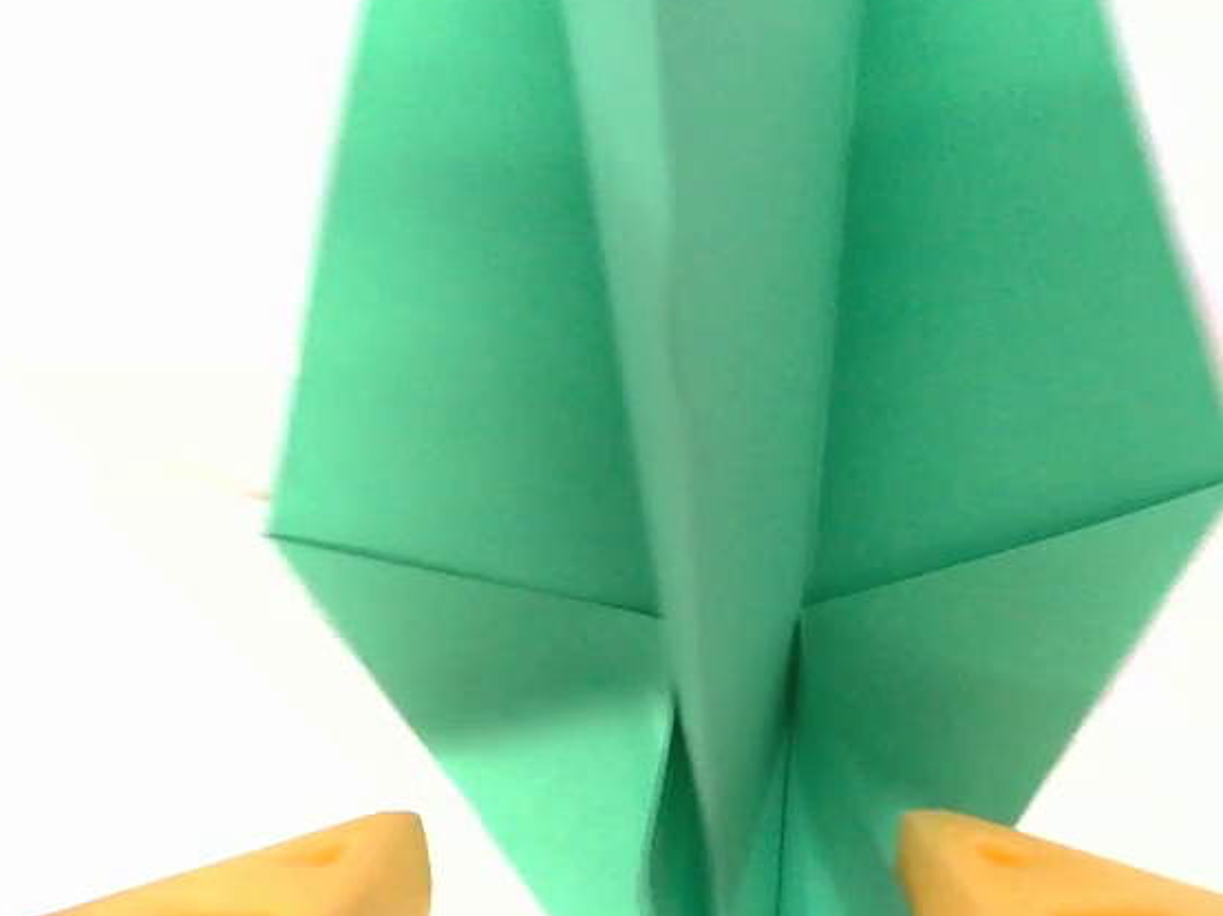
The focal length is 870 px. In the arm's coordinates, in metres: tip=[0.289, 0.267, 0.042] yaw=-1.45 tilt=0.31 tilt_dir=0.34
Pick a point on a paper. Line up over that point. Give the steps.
Paper: at (758, 453)
Spot straight below the gripper: (671, 793)
Error right in the image: about 0.010 m
Error up in the image: about 0.042 m
Image right, in the arm's axes = (cos(yaw), sin(yaw)) = (cos(-1.45), sin(-1.45)) = (0.121, -0.993)
Image up, in the arm's axes = (-sin(yaw), cos(yaw)) = (0.993, 0.121)
Move = error right * image right + error up * image up = 0.010 * (0.121, -0.993) + 0.042 * (0.993, 0.121) = (0.043, -0.005) m
Goal = tip + move = (0.289, 0.267) + (0.043, -0.005) = (0.332, 0.262) m
Distance to move = sqrt(0.043^2 + (-0.005)^2) = 0.043 m
Lined up before moving (within 0.02 m)? 0.043 >= 0.02, so no
